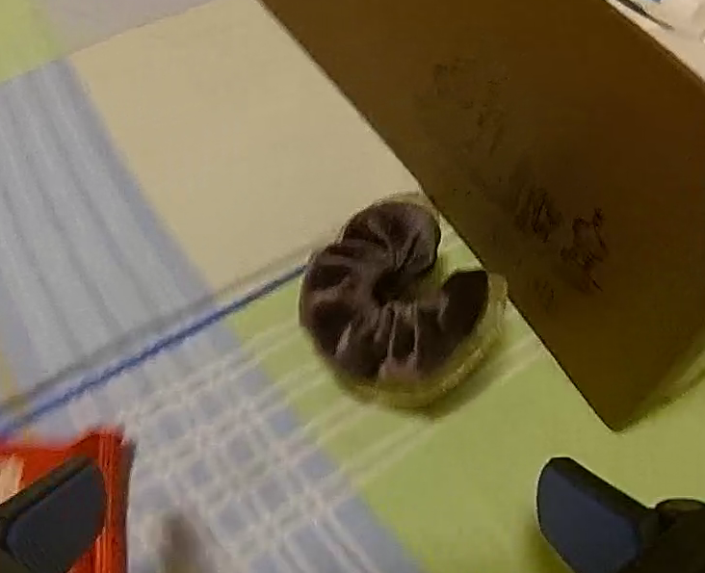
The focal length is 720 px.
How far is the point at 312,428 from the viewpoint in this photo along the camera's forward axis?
0.217m

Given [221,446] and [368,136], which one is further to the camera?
[368,136]

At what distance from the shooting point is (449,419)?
22.2 cm

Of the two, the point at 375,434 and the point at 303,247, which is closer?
the point at 375,434

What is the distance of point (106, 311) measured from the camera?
23.6 centimetres

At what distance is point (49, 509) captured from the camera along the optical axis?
10.9 cm

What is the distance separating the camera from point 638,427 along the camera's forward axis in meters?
0.222

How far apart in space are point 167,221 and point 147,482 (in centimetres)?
10.2

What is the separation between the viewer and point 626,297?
7.57 inches

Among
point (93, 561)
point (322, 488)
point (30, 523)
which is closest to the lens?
point (30, 523)

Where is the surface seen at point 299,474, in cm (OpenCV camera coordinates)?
(-1.6, 5.5, 20.7)

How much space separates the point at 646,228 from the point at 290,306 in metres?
0.121

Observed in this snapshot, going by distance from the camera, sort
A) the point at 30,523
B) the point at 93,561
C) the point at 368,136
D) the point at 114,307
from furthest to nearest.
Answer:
the point at 368,136, the point at 114,307, the point at 93,561, the point at 30,523

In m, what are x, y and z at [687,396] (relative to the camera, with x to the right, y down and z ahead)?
(0.116, 0.038, 0.229)

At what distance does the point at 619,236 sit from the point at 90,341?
0.552 feet

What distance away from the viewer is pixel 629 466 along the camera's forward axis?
21.3 cm

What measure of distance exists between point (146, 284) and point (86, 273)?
2.4 centimetres

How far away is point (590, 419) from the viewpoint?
22.4 centimetres

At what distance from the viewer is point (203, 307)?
24.0 centimetres

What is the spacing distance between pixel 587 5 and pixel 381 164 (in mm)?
137

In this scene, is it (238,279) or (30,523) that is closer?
(30,523)

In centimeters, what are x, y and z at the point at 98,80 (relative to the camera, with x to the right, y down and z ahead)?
(-11.7, -9.6, 31.0)

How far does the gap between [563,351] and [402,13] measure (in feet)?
0.423
